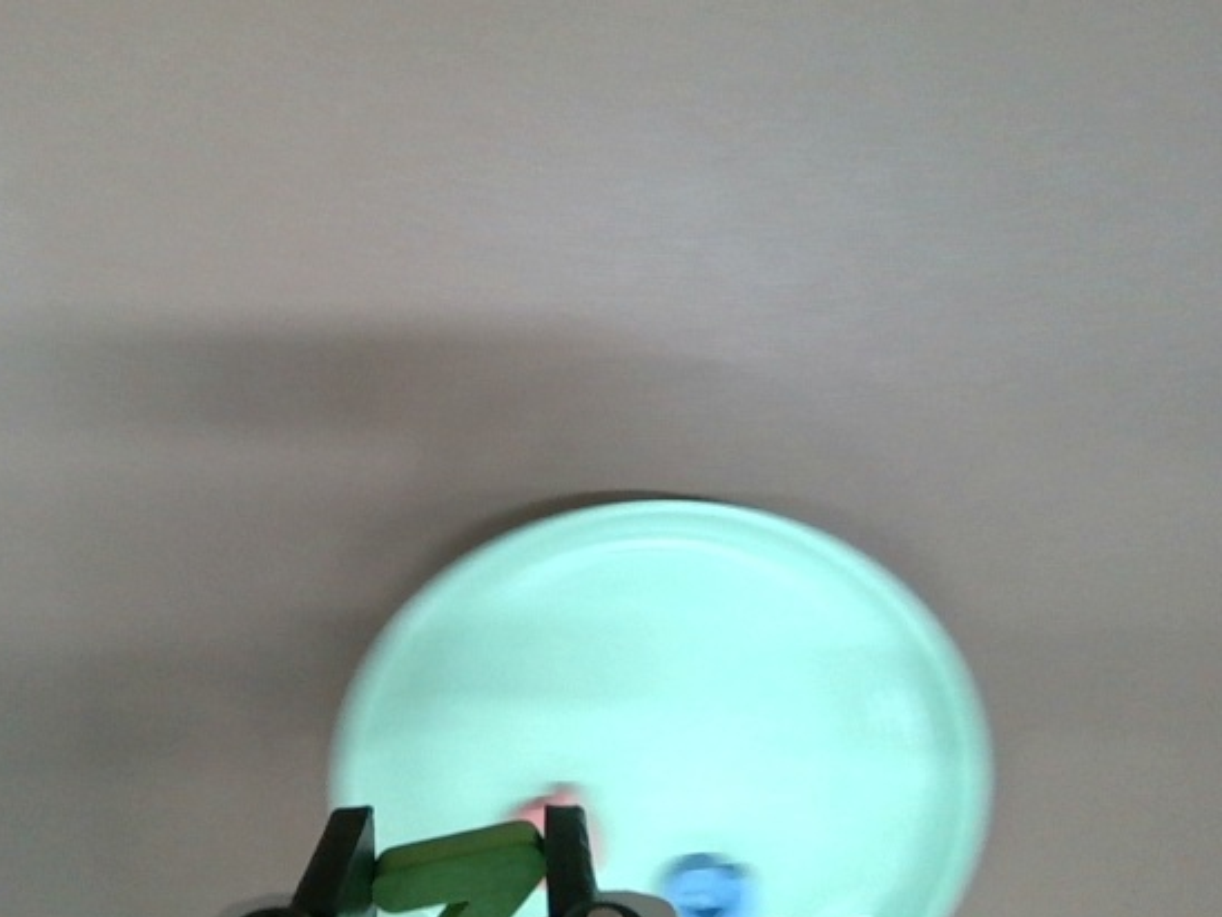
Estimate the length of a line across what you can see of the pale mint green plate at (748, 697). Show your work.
Real span: about 19.3 cm
Opposite edges: (386, 627), (988, 794)
Span in the image = sqrt((988 - 386)^2 + (794 - 627)^2) = 625 px
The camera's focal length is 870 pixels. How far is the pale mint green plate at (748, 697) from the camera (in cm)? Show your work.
Depth = focal length * real span / span in the image = 870 * 19.3 / 625 = 26.9 cm
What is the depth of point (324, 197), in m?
0.251
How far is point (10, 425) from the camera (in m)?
0.273
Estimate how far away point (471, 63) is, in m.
0.240
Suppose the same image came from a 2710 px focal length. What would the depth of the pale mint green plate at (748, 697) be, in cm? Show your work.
Depth = focal length * real span / span in the image = 2710 * 19.3 / 625 = 83.7 cm
